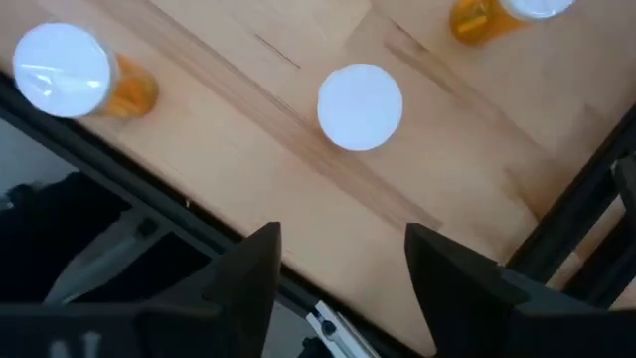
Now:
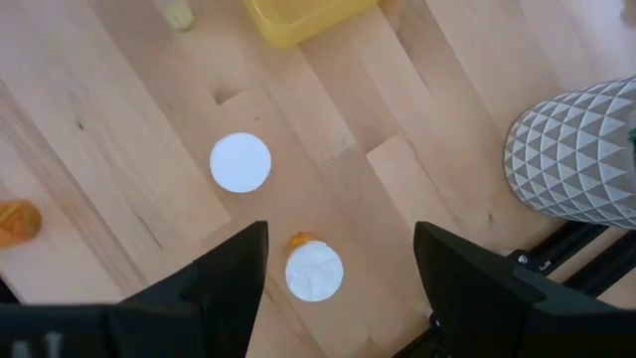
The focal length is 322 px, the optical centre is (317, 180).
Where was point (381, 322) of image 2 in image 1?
[596, 79]
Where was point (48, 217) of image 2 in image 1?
[159, 72]
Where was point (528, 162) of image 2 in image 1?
out of view
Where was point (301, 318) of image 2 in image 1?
[495, 104]
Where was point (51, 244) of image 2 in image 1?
[175, 104]
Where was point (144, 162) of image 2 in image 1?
out of view
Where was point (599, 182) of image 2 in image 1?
out of view
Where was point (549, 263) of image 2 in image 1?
out of view
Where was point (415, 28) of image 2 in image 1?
out of view
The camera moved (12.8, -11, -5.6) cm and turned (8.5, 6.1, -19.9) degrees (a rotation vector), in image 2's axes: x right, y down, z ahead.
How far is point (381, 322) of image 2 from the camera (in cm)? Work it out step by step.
In image 1: (596, 79)
Lens distortion: small
Corrected for the turn = (596, 79) rotated by (-8.5, -6.1, 19.9) degrees = (546, 219)
Parallax in x = 546 − 381 = 165 px
Pixels from centre = 546 − 317 = 229 px
Depth = (focal length × move right − pixels from centre × move ahead) / parallax = (322 × 12.8 − 229 × (-5.6)) / 165 = (4121.6 − (-1282.4)) / 165 = 5404 / 165 = 32.8 cm
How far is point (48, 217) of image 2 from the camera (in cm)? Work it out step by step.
In image 1: (159, 72)
Lens distortion: small
Corrected for the turn = (159, 72) rotated by (-8.5, -6.1, 19.9) degrees = (163, 66)
Parallax in y = 66 − 217 = -151 px
Pixels from centre = 66 − 180 = -114 px
Depth = (focal length × move down − pixels from centre × move ahead) / parallax = (322 × (-11) − (-114) × (-5.6)) / (-151) = (-3542 − 638.4) / (-151) = -4180.4 / (-151) = 27.7 cm
